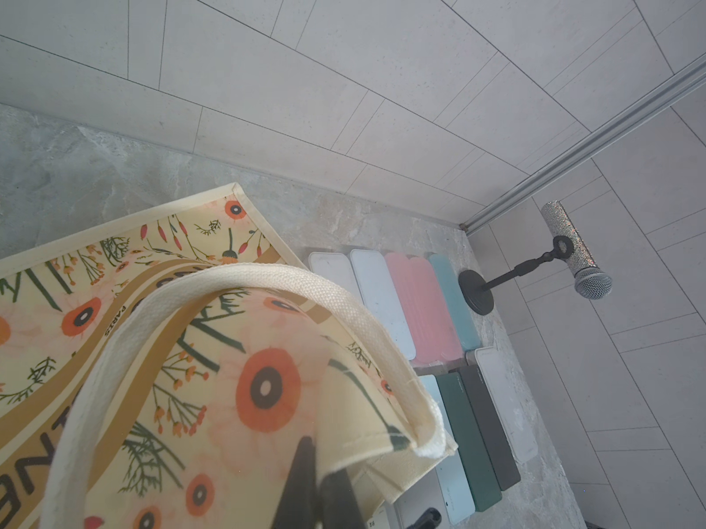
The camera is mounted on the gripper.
Please tell me the depth of the point at [524, 470] as seen from the camera. Report lengths in metres. Just the number.
=> 0.607
The point at [376, 176]: more than 0.5m from the lens or not?
=> Yes.
Quick sanity check: the point at [474, 370] more than 1m out from the camera?
=> No.
closer one? the point at [31, 255] / the point at [573, 407]
=> point at [31, 255]
